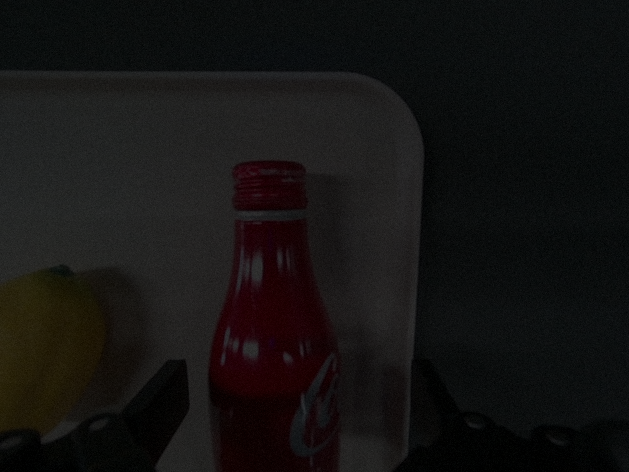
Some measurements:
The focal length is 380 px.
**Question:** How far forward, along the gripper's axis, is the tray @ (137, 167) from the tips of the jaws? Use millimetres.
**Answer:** 31 mm.

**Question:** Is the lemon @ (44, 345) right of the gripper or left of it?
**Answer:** Left.

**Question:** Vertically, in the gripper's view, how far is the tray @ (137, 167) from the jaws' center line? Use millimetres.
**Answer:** Up 82 mm.

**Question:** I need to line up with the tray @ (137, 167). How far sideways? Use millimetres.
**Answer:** Left 75 mm.

